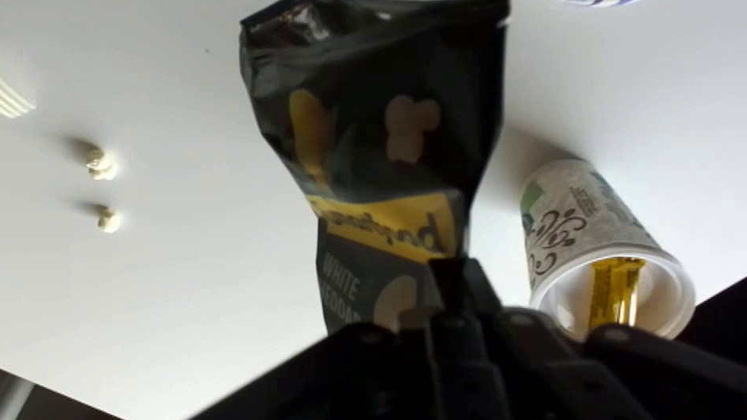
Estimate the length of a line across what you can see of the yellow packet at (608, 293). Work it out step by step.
Actual size ≈ 2.4 cm
Opposite edges: (592, 292), (637, 296)
Size in the image = sqrt((637 - 592)^2 + (296 - 292)^2) = 45 px
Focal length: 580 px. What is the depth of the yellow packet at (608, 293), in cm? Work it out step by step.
Depth = focal length * actual size / size in the image = 580 * 2.4 / 45 = 30.9 cm
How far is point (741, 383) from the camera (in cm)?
10.6
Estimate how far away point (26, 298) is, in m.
0.525
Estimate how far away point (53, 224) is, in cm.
46.8
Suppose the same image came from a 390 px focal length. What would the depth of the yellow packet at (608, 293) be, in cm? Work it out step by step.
Depth = focal length * actual size / size in the image = 390 * 2.4 / 45 = 20.8 cm
